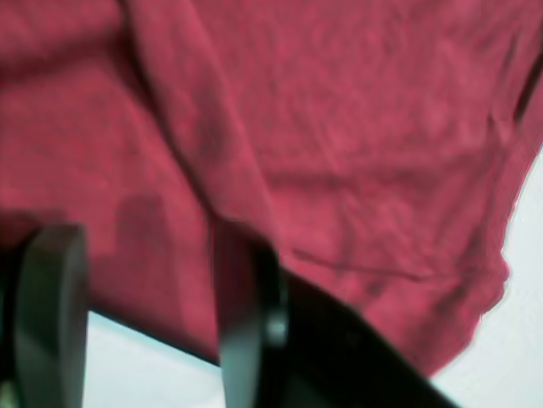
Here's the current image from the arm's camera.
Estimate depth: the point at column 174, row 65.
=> About 5.3 inches.
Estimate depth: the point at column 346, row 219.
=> About 7.6 inches.
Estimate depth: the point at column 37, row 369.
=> About 2.7 inches.
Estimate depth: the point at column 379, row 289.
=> About 7.9 inches.
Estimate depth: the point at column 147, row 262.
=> About 5.3 inches.
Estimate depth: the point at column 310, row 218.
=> About 7.2 inches.
